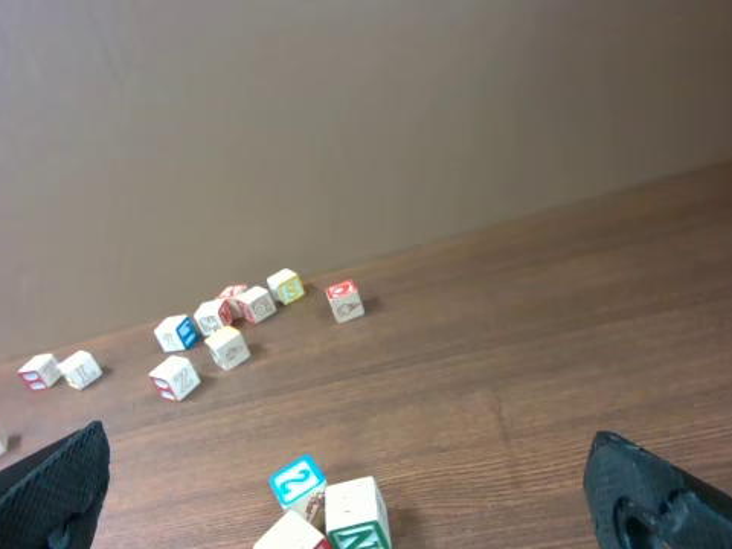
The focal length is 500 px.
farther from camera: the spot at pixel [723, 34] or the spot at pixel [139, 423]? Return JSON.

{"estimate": "spot at pixel [723, 34]"}

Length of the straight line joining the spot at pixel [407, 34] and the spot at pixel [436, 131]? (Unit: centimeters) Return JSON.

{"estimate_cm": 10.9}

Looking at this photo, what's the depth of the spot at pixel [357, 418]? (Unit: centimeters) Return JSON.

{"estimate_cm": 38.1}

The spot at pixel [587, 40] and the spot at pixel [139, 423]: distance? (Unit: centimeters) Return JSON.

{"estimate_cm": 60.3}

